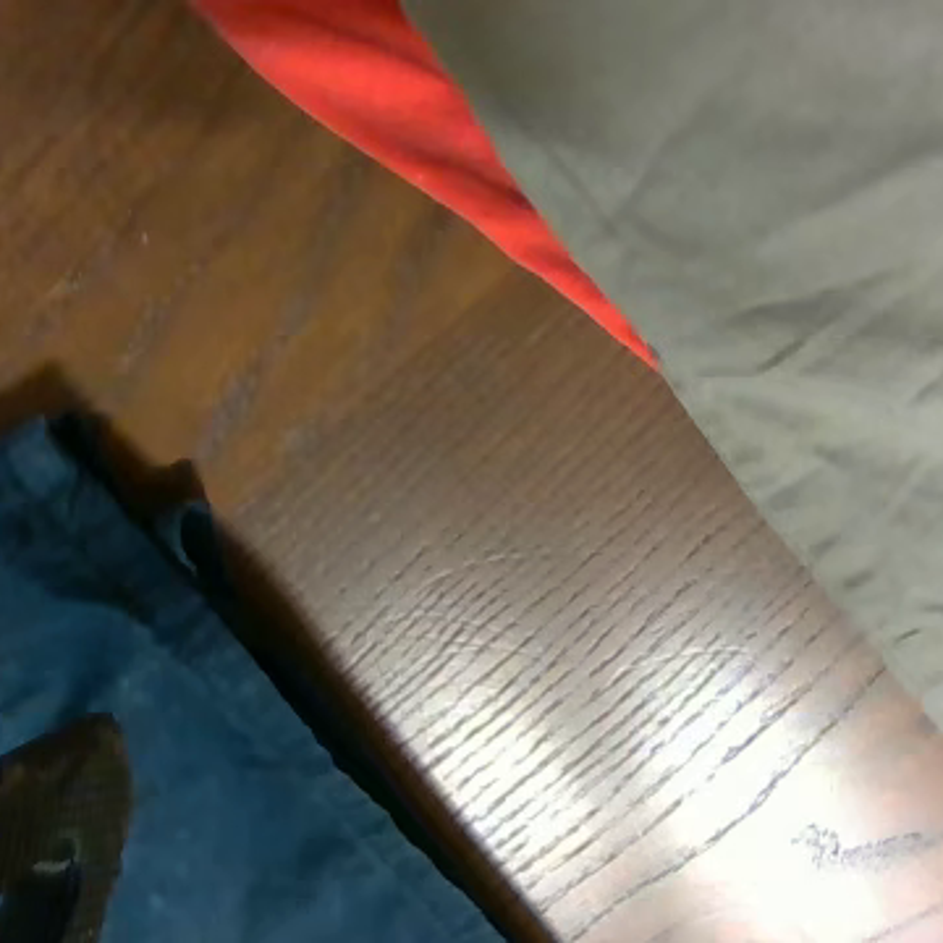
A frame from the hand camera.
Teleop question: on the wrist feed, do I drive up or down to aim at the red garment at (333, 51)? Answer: up
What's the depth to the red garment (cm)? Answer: 18.2
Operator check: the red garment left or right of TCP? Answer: left
